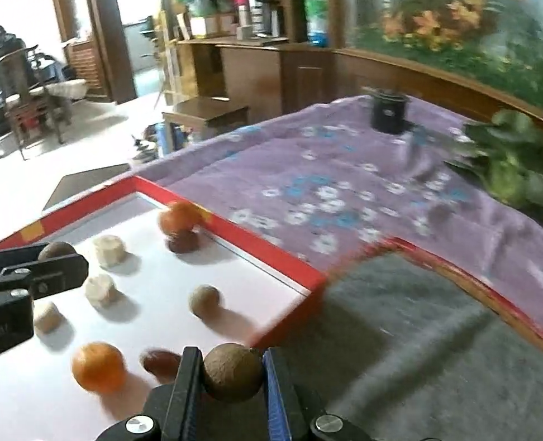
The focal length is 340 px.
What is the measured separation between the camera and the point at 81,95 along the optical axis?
266.8cm

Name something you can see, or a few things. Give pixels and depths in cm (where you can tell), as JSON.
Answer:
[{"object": "dark cup", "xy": [389, 111], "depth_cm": 51.9}, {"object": "green leafy plant", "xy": [514, 160]}, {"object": "grey mat", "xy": [447, 378], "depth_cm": 19.8}, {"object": "small brown fruit", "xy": [205, 301], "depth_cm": 22.5}, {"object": "dark red fruit", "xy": [160, 362], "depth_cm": 18.7}]

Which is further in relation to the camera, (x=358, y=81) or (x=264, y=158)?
(x=358, y=81)

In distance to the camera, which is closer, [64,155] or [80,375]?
[80,375]

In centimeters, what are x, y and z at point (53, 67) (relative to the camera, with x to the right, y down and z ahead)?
(-210.6, -165.8, 274.4)

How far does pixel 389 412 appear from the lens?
0.592 feet

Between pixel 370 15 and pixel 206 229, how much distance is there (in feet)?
4.675

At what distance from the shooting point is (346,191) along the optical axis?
0.389m

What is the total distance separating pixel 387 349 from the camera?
0.219m

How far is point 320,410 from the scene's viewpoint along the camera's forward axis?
0.085 m

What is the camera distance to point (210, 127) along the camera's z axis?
4.627 ft

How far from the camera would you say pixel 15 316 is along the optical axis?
3.57 inches

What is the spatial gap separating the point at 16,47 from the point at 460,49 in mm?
3092

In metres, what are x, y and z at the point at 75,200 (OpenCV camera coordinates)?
(-0.211, -0.028, 0.332)

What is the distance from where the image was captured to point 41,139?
282.8 cm

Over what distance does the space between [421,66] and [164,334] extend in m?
1.379

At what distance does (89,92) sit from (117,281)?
14.227 ft

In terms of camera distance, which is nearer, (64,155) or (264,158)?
(264,158)
